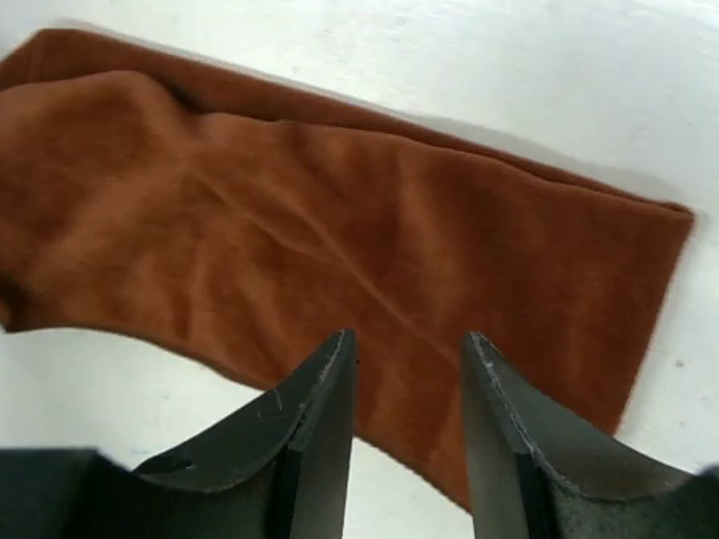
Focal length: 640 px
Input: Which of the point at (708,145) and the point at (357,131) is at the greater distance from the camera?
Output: I think the point at (357,131).
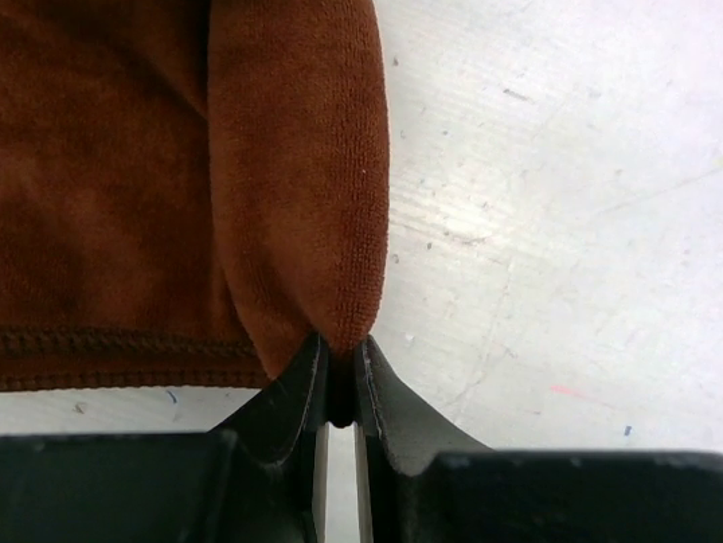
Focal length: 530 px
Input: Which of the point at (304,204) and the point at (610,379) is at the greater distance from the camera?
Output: I think the point at (610,379).
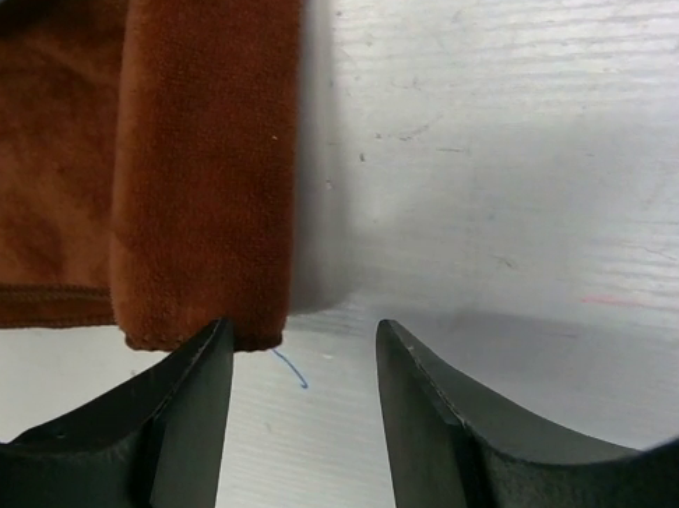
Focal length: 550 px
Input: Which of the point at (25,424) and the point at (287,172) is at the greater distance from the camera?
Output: I think the point at (25,424).
